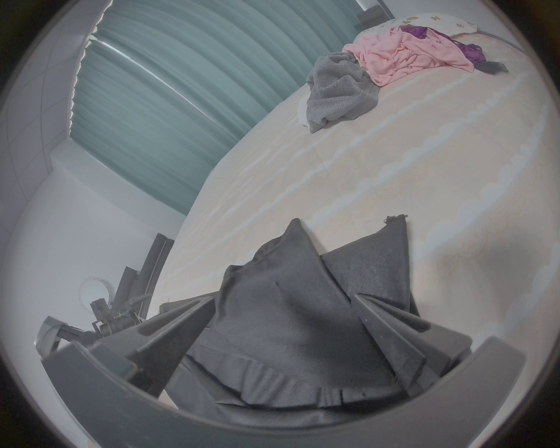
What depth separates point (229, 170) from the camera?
0.645 m

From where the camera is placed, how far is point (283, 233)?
6.82 inches

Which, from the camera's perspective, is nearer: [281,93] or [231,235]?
[231,235]

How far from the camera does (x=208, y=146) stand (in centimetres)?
143.1

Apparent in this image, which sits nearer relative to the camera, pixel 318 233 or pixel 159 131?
pixel 318 233

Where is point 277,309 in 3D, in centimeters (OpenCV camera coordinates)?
(-0.2, 7.1, 11.7)

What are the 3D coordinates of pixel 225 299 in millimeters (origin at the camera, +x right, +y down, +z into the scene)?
(-65, 91, 165)

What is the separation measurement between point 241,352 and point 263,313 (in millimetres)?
51

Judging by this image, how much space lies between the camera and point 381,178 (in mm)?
128

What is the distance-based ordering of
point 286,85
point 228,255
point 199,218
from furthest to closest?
point 286,85 → point 199,218 → point 228,255

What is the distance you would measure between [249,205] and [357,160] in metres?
0.205

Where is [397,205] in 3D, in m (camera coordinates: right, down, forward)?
(0.099, -0.016, 0.106)

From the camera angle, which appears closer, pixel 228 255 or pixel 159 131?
pixel 228 255

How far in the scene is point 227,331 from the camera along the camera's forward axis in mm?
138

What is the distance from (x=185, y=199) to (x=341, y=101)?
2463 mm

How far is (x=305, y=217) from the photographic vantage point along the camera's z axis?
17.4 cm

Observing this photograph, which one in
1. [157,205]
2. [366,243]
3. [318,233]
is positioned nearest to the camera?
[366,243]

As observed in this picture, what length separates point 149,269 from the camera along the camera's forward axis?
158.7 cm

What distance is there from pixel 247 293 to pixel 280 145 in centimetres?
33.9

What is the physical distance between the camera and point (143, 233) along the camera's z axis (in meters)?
1.736

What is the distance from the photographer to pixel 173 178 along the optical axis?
5.755 ft

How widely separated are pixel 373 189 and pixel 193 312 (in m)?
0.170

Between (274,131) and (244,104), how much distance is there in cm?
103.0
